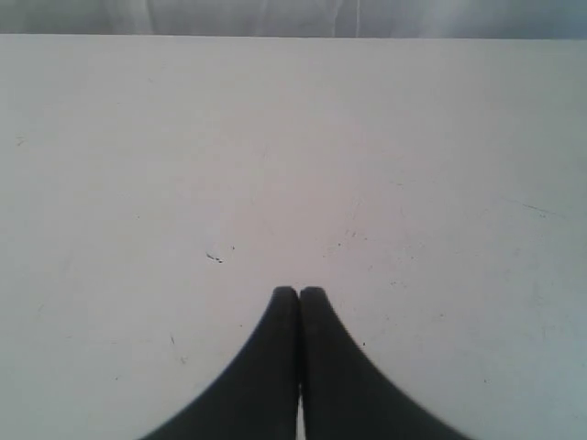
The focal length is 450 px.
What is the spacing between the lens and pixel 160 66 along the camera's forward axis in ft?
1.81

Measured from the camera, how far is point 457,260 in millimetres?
329

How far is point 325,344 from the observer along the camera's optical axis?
87mm

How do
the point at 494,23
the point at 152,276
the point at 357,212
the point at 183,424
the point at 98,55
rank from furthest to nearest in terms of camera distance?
the point at 494,23 > the point at 98,55 > the point at 357,212 > the point at 152,276 > the point at 183,424

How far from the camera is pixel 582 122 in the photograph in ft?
1.62

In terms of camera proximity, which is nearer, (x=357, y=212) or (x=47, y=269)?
(x=47, y=269)

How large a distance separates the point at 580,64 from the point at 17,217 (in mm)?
675

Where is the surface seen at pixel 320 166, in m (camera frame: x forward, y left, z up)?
(0.412, -0.026, 0.030)

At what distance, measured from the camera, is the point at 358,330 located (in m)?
0.28

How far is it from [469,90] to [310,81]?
186mm

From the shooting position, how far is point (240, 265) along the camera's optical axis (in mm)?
317

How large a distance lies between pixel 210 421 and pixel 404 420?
1.05 inches

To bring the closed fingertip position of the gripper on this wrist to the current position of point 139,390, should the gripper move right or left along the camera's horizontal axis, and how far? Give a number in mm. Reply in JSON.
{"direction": "left", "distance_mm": 84}

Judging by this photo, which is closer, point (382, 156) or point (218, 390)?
point (218, 390)

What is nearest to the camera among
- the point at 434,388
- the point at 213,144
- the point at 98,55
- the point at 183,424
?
the point at 183,424

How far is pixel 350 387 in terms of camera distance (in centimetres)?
7.2

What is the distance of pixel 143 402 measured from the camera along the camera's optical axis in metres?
0.24

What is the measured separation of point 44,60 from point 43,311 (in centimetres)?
38.3

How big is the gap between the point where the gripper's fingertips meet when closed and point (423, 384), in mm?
172

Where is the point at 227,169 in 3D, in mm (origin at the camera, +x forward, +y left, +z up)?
(404, 57, 27)

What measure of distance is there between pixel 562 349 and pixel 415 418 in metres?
0.27

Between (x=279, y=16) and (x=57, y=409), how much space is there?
559 mm

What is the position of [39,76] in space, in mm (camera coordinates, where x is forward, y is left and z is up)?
(520, 287, 140)

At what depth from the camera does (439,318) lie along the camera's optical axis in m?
0.29

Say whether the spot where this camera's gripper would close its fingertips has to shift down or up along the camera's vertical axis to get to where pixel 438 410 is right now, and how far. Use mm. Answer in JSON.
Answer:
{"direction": "down", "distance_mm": 82}

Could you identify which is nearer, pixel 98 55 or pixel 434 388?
pixel 434 388

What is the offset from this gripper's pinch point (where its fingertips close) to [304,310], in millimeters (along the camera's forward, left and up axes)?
(-18, -1, 7)
